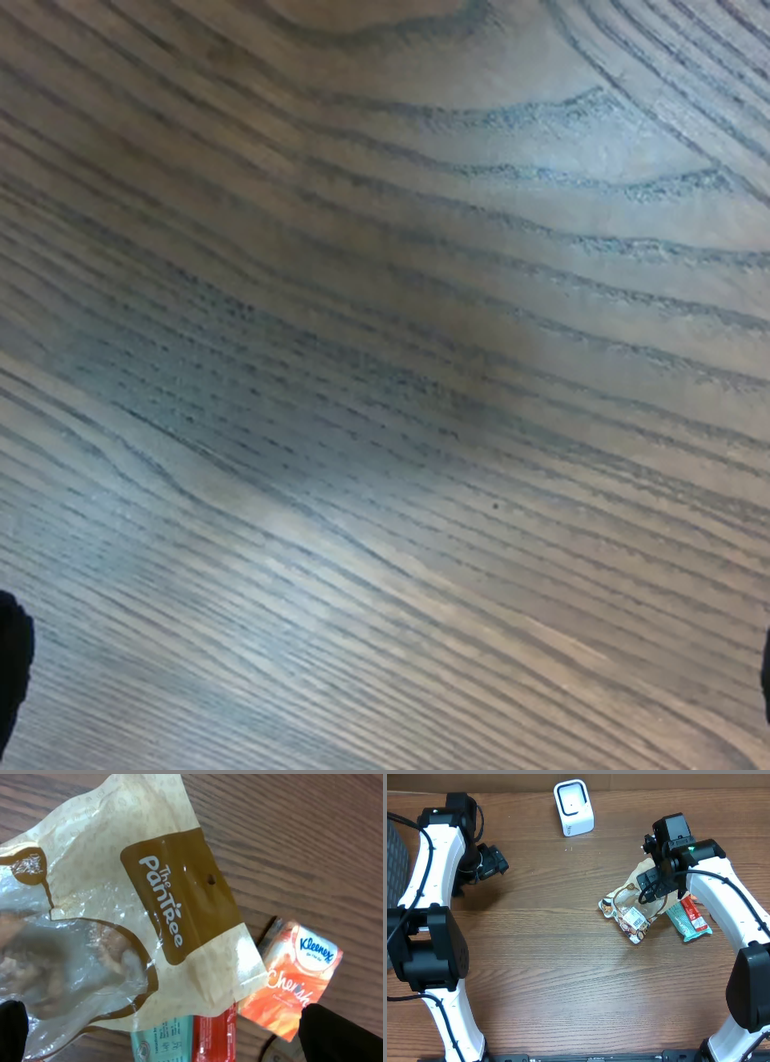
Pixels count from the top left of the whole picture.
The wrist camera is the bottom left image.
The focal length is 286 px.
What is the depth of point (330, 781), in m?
0.21
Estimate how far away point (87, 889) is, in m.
0.16
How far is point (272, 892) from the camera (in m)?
0.21
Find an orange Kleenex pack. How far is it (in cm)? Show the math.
Pixel: (300, 974)
Opposite edges: (258, 1024), (311, 931)
Apparent size = √((311 - 258)² + (1024 - 931)²) = 107 px
Real size ≈ 7.3 cm
Depth = focal length · real size / apparent size = 286 · 7.3 / 107 = 19.5 cm
